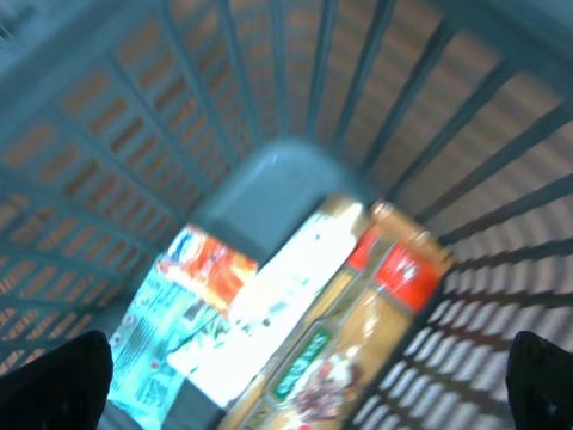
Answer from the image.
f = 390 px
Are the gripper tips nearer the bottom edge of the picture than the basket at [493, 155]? Yes
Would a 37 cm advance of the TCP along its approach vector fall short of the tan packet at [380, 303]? No
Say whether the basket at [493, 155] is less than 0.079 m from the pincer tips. No
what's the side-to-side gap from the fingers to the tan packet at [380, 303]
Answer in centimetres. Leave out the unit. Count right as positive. +6.7
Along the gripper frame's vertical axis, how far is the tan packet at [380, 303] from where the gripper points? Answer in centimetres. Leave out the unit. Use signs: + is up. -14.6
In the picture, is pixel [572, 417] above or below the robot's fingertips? Below
